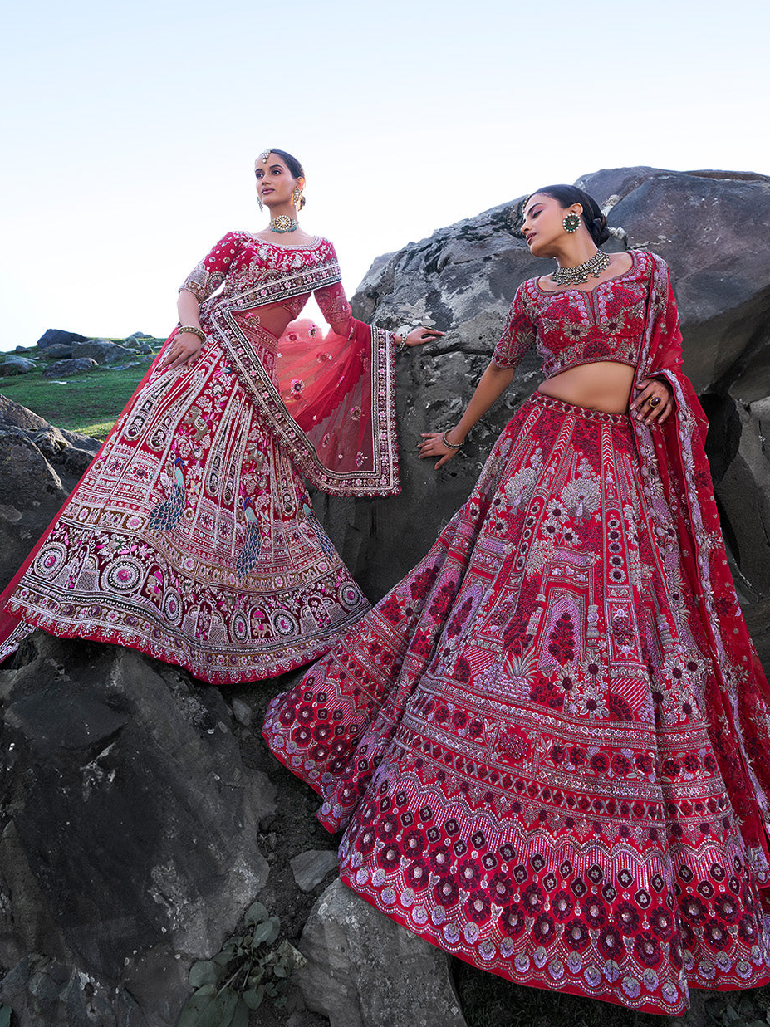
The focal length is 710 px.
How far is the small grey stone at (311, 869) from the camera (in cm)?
269.9
